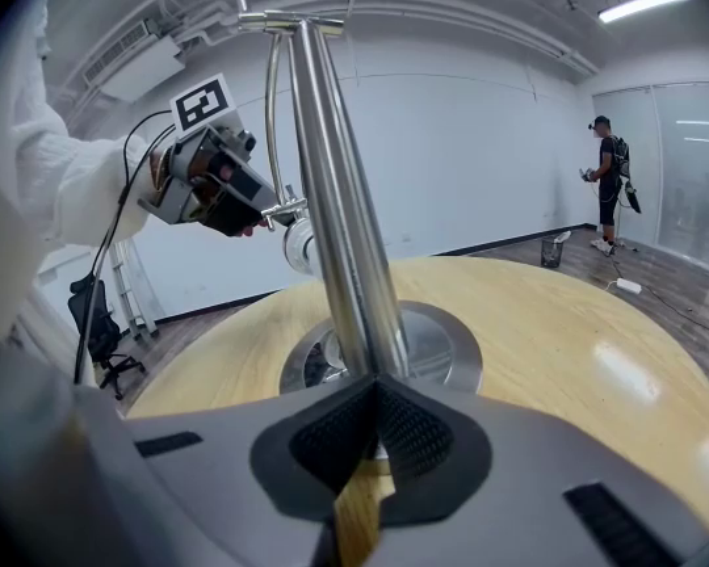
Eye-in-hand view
Of point (380, 215) and point (548, 302), the more distant from the viewpoint is point (380, 215).
Point (473, 146) is at a depth of 177.9cm.
Depth-wise, of point (461, 294) and point (545, 365), the nearer is point (545, 365).
The distance of point (548, 302) from point (380, 215) is about 206.4cm.
From where the picture was taken, point (520, 289) is about 20.2cm away.
distance from point (473, 146) to point (520, 289) is roughly 253.7cm
